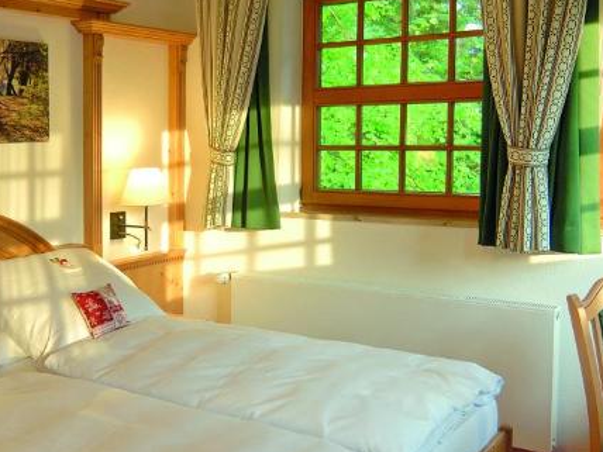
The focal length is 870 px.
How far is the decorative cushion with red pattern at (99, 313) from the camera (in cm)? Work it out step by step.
Opposite edges: (91, 289), (112, 332)
Physical span ≈ 19.4 cm
Span in the image = √((112 − 91)² + (332 − 289)²) = 48 px
Depth = focal length × physical span ÷ span in the image = 870 × 19.4 ÷ 48 = 351.6 cm
